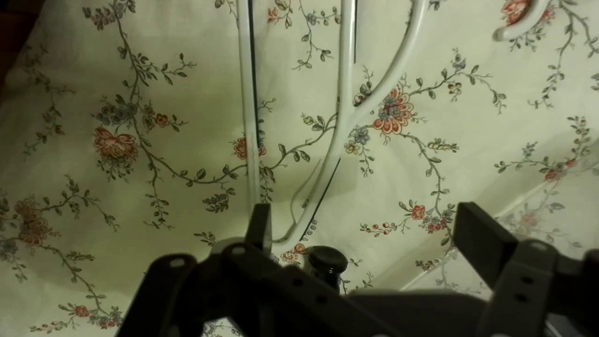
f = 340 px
Question: Point <500, 253> and point <415, 84>: which is further from the camera?
Answer: Point <415, 84>

Question: Figure out whether point <135, 57> or point <140, 245> is nearer the camera.
Answer: Point <135, 57>

Question: Which is closer: point <200, 30>, point <371, 246>?
Answer: Point <200, 30>

Question: depth from camera for point <326, 137>
[mm] No need to be exact. Write numbers in words.
Answer: Two hundred eighty-four millimetres

Question: Estimate the true distance between point <326, 137> and point <371, 246>. [mm] No need to be exact. Write numbers in words.
Answer: One hundred sixteen millimetres

Question: I want to know how far point <500, 253> is from point <135, 57>. [mm] No need to be exact. Write numbers in words.
Answer: Two hundred sixty-six millimetres

